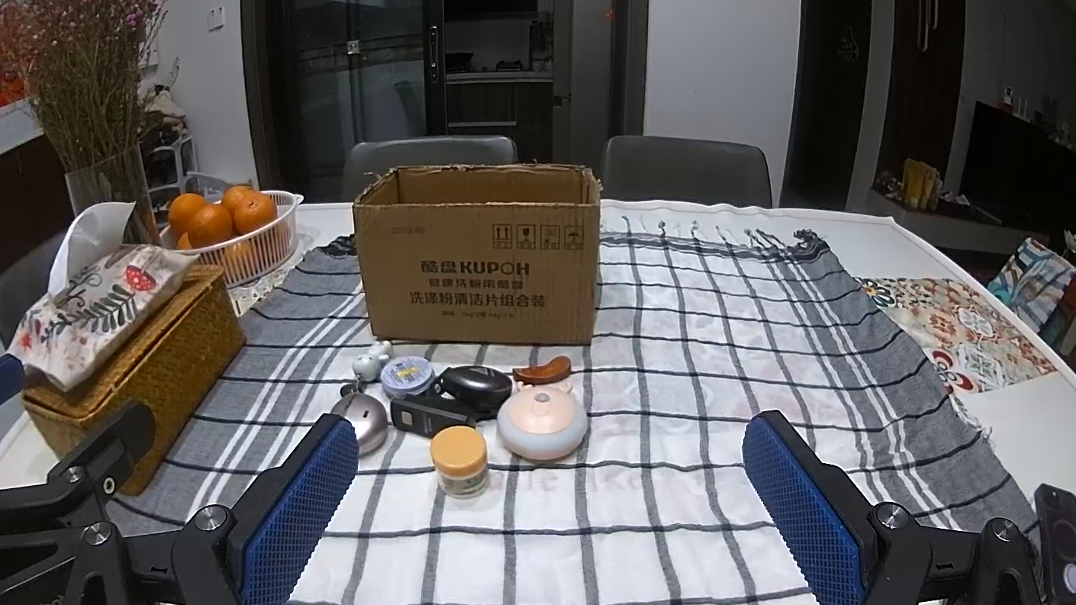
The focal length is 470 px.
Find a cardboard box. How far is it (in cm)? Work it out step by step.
Location: (467, 253)
Edges: (357, 250), (596, 255)
Span in pixels = √((596 - 357)² + (255 - 250)²) = 239 px
Actual span ≈ 22.6 cm
Distance from the camera = focal length × actual span / span in pixels = 470 × 22.6 / 239 = 44.4 cm
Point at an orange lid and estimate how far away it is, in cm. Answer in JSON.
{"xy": [459, 449], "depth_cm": 30.6}
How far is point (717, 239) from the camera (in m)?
0.72
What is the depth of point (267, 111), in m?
1.58
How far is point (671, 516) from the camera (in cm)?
29.3
